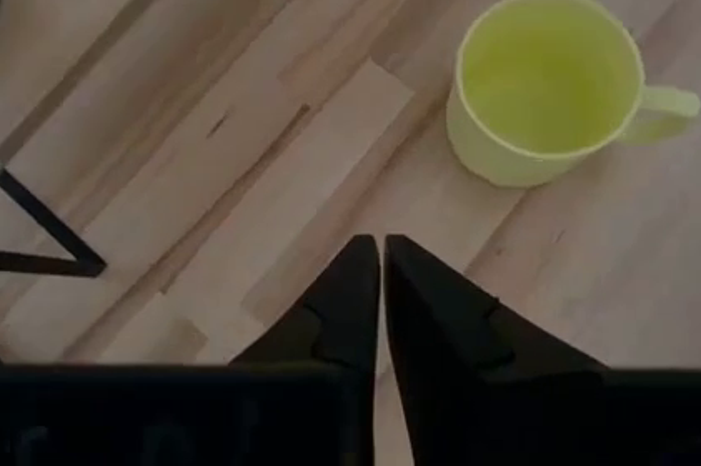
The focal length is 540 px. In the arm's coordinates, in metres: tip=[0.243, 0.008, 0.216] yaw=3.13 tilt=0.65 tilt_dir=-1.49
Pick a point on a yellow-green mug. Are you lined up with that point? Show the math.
Yellow-green mug: at (550, 99)
Where the gripper would land if it went straight down: (378, 312)
Gap right in the picture: about 0.111 m
Gap up in the picture: about 0.127 m
Picture right, in the arm's axes = (cos(yaw), sin(yaw)) = (cos(3.13), sin(3.13)) = (-1.000, 0.012)
Picture up, in the arm's axes = (-sin(yaw), cos(yaw)) = (-0.012, -1.000)
Move = gap right * picture right + gap up * picture up = 0.111 * (-1.000, 0.012) + 0.127 * (-0.012, -1.000) = (-0.113, -0.126) m
New position = tip + move = (0.243, 0.008) + (-0.113, -0.126) = (0.130, -0.118) m
Distance to move = sqrt((-0.113)^2 + (-0.126)^2) = 0.169 m
Lined up (within 0.02 m)? 0.169 >= 0.02, so no
